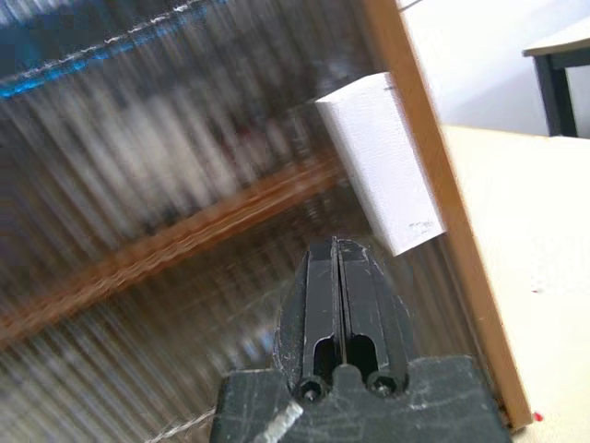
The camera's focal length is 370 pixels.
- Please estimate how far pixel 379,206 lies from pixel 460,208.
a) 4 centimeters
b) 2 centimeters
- a
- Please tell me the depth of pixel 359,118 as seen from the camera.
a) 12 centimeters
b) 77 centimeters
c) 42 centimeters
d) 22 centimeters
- a
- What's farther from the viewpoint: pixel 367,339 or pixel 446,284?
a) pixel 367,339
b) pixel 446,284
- b
